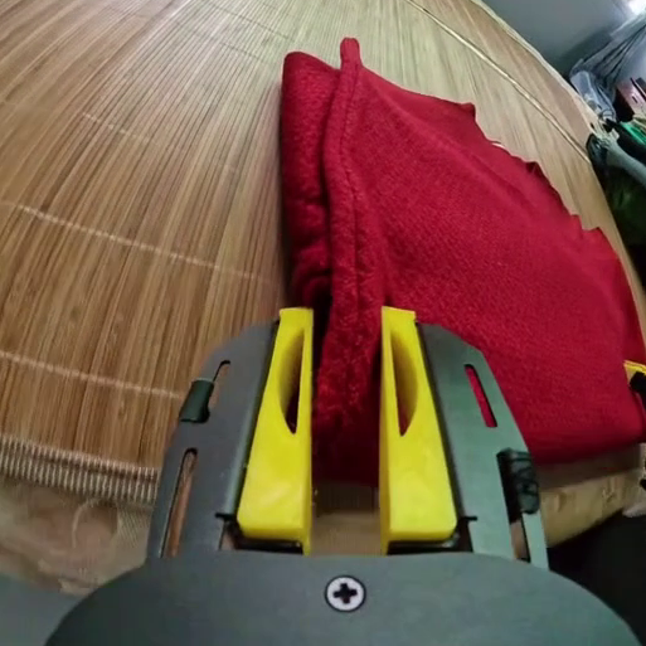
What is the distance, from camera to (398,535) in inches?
2.40

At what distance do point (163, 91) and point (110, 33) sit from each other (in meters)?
0.083

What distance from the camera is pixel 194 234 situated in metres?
0.175

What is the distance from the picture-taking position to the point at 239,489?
0.226 feet

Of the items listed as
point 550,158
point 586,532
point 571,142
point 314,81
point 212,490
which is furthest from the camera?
point 571,142

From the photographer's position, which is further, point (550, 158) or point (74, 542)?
point (550, 158)

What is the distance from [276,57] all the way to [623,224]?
888 millimetres

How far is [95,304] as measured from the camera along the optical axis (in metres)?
0.141

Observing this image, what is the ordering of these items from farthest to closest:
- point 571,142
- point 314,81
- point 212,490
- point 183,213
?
point 571,142 > point 314,81 > point 183,213 > point 212,490

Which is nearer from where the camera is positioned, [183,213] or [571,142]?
[183,213]

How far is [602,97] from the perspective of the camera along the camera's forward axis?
134.3cm

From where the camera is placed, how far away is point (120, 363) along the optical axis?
13.9 centimetres

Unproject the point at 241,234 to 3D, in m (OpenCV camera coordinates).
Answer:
(-0.045, -0.048, 0.189)

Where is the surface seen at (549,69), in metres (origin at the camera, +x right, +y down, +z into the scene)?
(0.935, -1.062, 1.059)

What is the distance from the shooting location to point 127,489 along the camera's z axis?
0.407 ft

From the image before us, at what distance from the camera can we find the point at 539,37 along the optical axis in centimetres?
145.8

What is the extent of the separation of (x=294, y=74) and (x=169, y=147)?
119mm

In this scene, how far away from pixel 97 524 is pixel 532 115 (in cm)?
86.7

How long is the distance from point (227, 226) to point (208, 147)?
57 mm

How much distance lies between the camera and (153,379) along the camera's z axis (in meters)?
0.144

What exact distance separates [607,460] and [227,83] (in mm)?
534

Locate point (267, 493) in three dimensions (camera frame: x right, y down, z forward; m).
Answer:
(-0.012, 0.035, 0.068)

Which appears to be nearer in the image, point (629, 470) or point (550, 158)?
point (629, 470)
